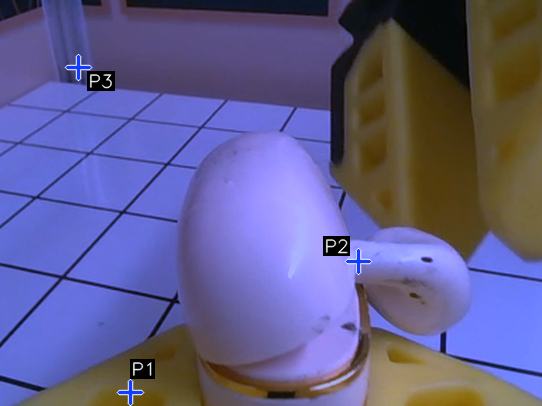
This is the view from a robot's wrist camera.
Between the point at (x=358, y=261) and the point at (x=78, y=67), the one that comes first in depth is the point at (x=358, y=261).
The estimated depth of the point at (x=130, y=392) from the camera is three inches.
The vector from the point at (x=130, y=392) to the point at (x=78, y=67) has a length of thirty-five inches.
